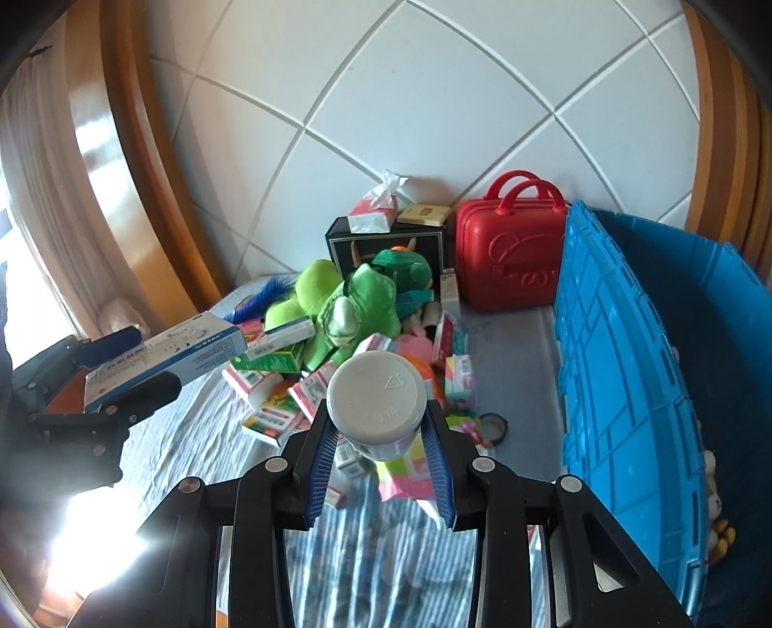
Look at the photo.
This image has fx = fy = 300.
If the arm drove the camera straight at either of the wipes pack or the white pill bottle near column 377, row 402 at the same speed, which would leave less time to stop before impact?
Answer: the white pill bottle
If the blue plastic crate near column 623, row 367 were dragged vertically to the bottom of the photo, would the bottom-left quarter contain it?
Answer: no
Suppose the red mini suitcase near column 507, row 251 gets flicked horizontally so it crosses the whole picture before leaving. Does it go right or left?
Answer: left
